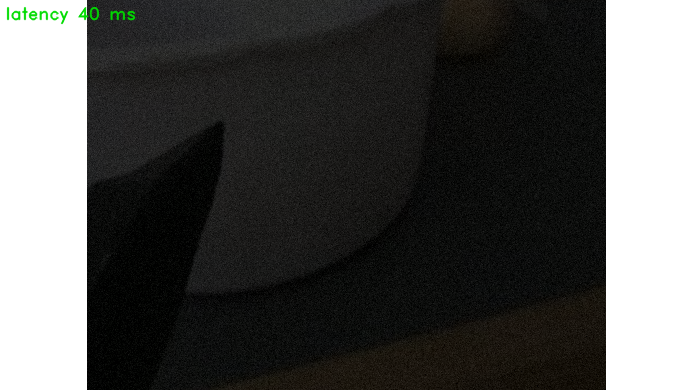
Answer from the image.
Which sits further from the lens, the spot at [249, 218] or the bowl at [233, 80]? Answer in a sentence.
The more distant is the spot at [249, 218].
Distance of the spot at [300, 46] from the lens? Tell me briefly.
Maybe 0.181 meters.
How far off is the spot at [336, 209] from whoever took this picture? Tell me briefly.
Looks like 0.228 meters.
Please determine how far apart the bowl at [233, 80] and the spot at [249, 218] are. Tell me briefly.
Roughly 0.048 meters.
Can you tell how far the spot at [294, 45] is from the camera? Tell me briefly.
Close to 0.181 meters.
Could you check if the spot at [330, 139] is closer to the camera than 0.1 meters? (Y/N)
N
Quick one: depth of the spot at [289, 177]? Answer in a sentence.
It's about 0.209 meters away.
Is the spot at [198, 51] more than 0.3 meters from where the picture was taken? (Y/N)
N
